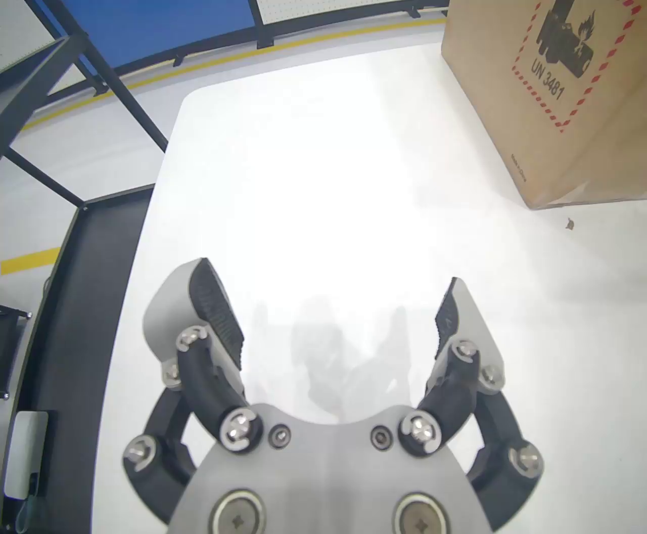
Which is closer: the spot at pixel (120, 53), the spot at pixel (348, 264)? Return JSON.

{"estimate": "spot at pixel (348, 264)"}

I'd like the distance from the camera to the spot at pixel (343, 90). Give it in centimeters. Return JSON.

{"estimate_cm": 33.0}

Is the spot at pixel (386, 257) more than 10cm from where the picture was taken? Return JSON.

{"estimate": true}

Find out if the spot at pixel (584, 275) is farther than 10cm from the camera
Return JSON.

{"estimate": true}

Estimate the distance between the camera and the spot at pixel (165, 28). Give it in centimeters. Return JSON.

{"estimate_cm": 161.1}

Please determine how far apart the spot at pixel (343, 90) and the spot at pixel (545, 334) are. Give it in centimeters. Return JSON.

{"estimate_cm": 36.5}

Tell me the distance from the viewpoint to the spot at pixel (545, 334). Give it in centimeters. Return JSON.

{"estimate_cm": 17.2}

